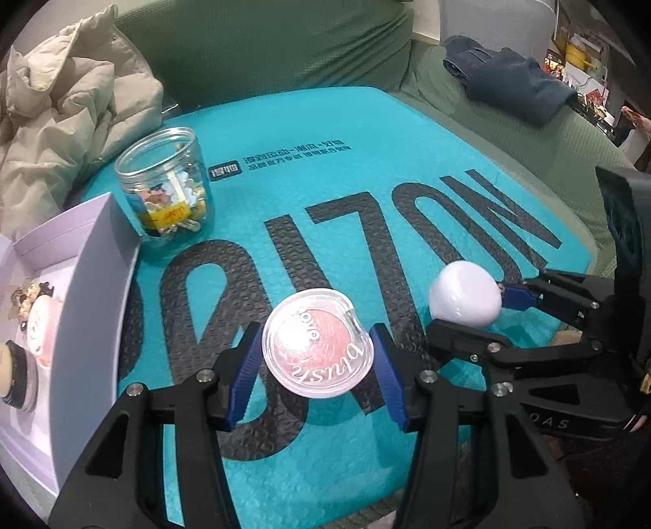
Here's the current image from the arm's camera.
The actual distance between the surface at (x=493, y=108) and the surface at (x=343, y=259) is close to 0.58 m.
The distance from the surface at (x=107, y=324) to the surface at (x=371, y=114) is 0.47 m.
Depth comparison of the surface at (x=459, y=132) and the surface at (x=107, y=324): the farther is the surface at (x=459, y=132).
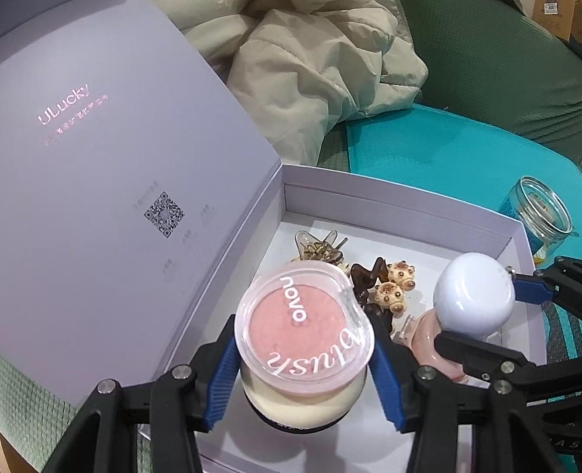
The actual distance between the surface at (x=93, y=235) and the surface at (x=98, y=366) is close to 0.06 m.
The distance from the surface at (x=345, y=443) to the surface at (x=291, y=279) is 0.12 m.
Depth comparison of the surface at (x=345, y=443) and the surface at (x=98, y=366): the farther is the surface at (x=345, y=443).
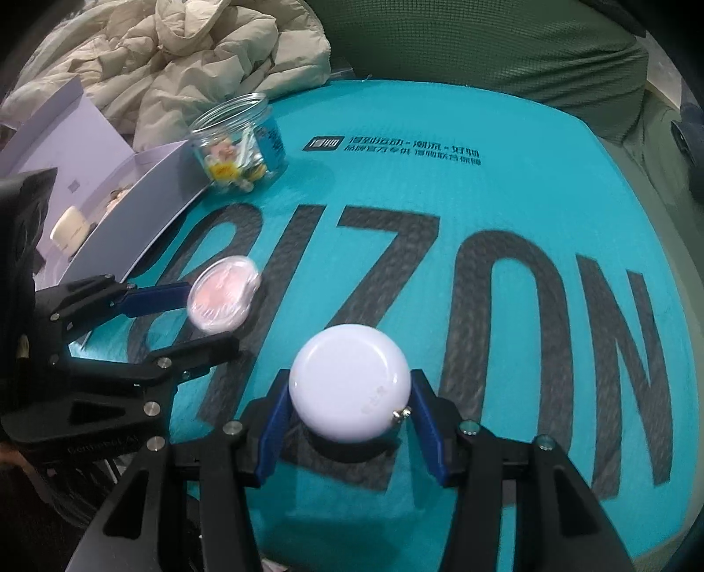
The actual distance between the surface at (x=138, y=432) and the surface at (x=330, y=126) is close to 0.34 m.
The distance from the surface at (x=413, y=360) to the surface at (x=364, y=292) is 0.05 m.
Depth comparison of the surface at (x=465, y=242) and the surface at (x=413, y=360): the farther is the surface at (x=465, y=242).
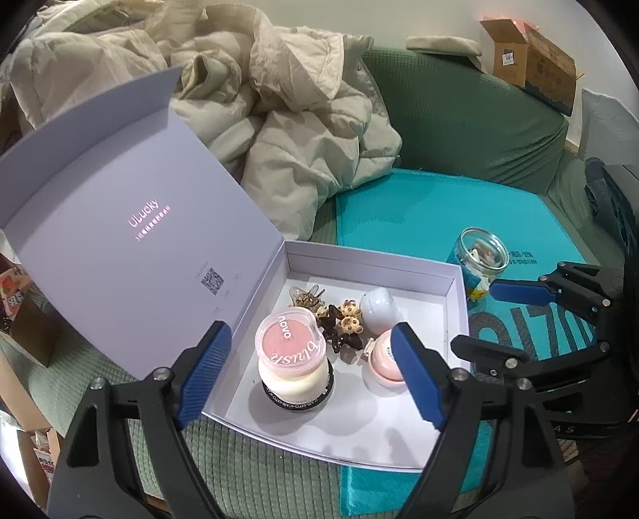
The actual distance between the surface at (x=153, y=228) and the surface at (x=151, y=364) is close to 0.11 m.
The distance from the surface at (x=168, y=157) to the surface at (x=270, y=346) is 0.20 m.
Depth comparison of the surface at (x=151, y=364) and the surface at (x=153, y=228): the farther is the surface at (x=153, y=228).
